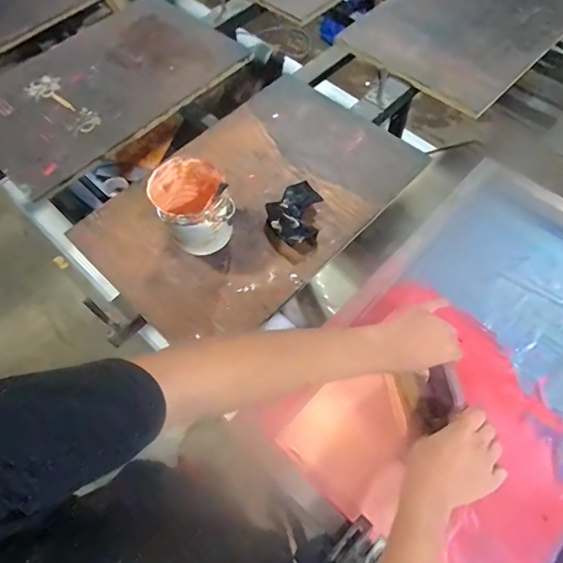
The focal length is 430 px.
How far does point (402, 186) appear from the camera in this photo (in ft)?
2.648

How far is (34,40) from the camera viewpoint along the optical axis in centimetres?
120.1

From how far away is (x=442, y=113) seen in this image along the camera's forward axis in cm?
215.0

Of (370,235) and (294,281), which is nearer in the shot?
(294,281)

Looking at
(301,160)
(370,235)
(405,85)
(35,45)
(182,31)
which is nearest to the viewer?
(301,160)

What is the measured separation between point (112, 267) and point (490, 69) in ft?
3.028

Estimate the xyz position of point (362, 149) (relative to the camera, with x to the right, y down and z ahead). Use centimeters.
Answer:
(16.8, -27.3, 88.7)

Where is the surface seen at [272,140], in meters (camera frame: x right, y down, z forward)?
(-0.018, -0.289, 0.880)

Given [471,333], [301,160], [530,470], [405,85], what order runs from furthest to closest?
[405,85] > [301,160] > [471,333] > [530,470]

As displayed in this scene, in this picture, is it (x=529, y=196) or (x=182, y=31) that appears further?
(x=182, y=31)

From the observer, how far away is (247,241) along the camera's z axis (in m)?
0.768

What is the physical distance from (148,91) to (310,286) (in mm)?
688

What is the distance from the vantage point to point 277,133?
889 mm

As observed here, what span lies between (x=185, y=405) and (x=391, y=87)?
86.6cm

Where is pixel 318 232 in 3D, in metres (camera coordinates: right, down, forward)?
(0.068, -0.090, 0.793)

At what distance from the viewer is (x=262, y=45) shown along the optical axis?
7.329ft

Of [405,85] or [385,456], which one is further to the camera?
[405,85]

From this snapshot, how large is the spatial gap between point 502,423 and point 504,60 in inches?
33.21

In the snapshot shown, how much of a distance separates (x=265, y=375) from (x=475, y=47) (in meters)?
0.985

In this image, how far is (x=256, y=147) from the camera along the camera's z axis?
871mm

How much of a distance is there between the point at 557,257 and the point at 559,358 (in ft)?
0.599

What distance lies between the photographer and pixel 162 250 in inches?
31.19

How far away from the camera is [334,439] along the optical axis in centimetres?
61.2
